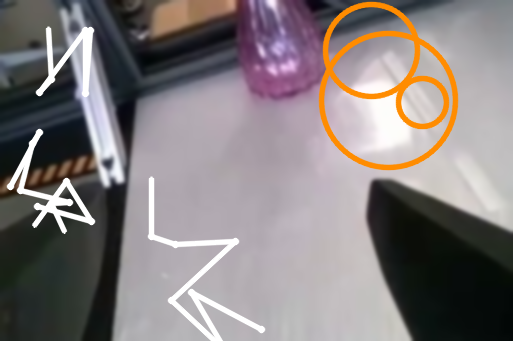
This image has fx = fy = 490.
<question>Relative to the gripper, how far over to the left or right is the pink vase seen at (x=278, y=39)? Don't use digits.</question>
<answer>right fifty-eight millimetres</answer>
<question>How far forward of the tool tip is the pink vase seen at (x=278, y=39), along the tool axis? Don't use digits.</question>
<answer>two hundred sixty-eight millimetres</answer>
